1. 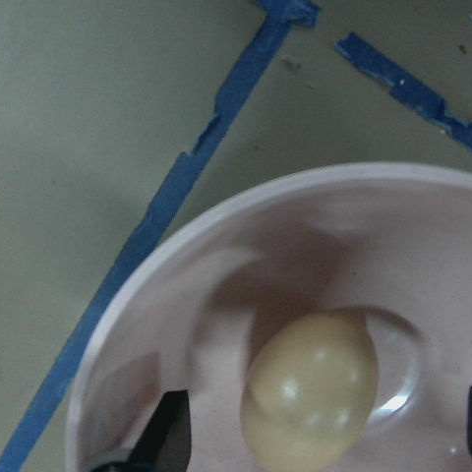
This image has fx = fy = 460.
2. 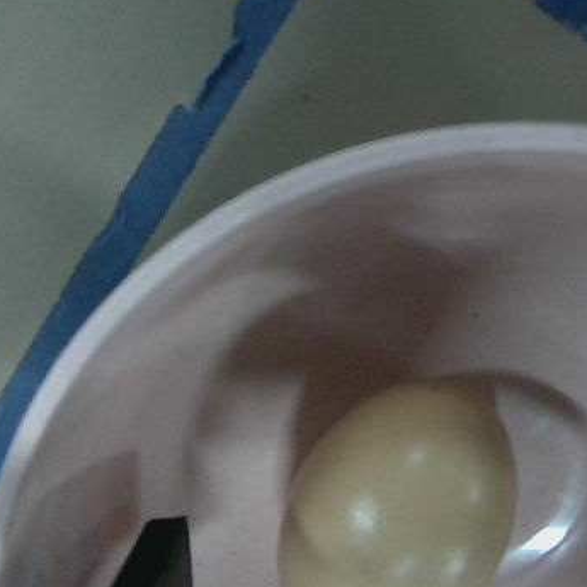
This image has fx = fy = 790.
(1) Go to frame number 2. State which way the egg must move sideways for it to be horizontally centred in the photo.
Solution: Left.
